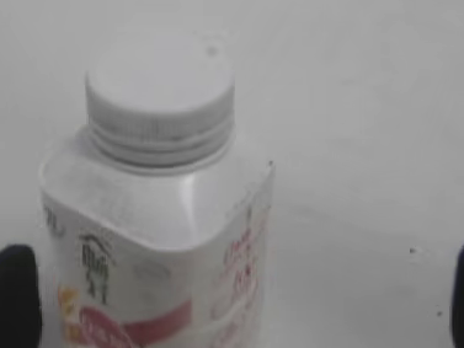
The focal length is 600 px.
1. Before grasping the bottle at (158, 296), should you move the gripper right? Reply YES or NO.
NO
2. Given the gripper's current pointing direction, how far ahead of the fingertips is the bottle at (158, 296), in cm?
3.5 centimeters
